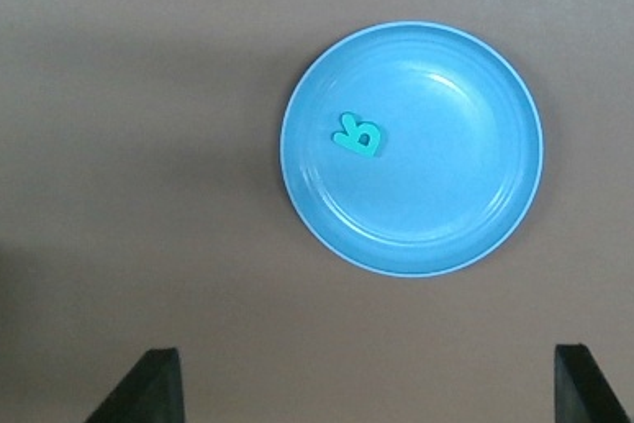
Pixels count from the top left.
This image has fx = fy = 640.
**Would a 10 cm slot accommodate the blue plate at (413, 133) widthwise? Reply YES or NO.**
NO

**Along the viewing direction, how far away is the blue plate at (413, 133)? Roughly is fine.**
49 cm

